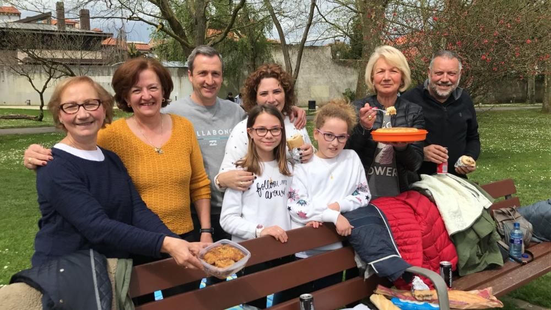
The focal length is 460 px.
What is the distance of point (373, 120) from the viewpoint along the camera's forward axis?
3.33 meters

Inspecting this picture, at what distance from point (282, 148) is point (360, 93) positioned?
13.1m

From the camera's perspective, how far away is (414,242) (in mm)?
3178

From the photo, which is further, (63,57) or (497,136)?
(63,57)

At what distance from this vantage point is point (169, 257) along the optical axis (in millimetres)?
2627

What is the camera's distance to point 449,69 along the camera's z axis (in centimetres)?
404

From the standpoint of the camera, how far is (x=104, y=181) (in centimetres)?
225

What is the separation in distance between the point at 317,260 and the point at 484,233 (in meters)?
1.49

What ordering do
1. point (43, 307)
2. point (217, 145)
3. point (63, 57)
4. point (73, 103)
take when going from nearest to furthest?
point (43, 307) < point (73, 103) < point (217, 145) < point (63, 57)

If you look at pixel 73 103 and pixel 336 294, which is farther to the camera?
pixel 336 294

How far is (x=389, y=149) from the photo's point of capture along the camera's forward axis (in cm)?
360

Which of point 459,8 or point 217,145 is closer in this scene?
point 217,145

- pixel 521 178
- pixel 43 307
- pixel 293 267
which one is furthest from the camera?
pixel 521 178

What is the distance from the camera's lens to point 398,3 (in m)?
11.0

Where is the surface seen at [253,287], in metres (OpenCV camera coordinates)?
(-0.13, 0.75, 2.61)

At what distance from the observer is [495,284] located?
3355mm

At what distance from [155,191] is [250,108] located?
1.09 meters

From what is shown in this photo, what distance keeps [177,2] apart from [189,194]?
15985 mm

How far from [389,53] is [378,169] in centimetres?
91

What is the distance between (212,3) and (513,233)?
15.0m

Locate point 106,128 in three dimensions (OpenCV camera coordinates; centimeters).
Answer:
(-98, -16, 268)

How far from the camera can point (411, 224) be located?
3242mm

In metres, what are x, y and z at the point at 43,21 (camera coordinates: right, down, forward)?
(-20.72, -11.92, 41.34)
